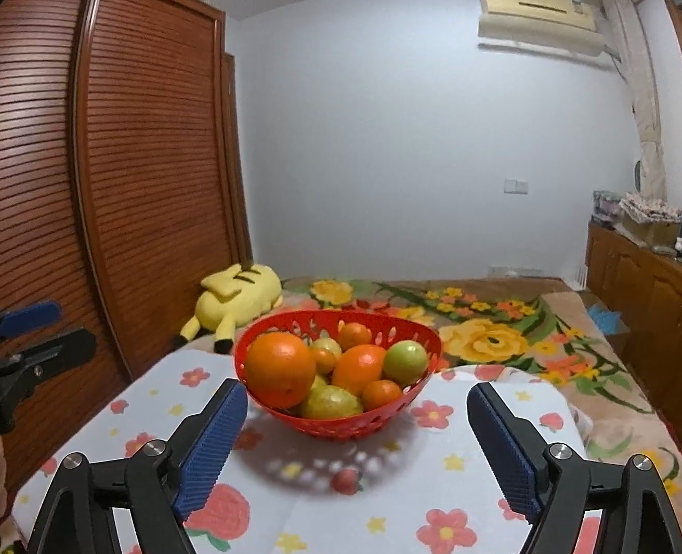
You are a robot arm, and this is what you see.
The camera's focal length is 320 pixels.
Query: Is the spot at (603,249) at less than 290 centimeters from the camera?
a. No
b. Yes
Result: b
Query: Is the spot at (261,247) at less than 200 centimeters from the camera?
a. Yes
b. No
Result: b
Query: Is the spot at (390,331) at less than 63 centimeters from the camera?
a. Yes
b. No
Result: a
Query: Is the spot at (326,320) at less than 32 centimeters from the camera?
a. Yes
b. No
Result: b
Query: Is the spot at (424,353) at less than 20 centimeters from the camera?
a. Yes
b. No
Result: b
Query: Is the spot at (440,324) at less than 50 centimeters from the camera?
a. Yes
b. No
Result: b
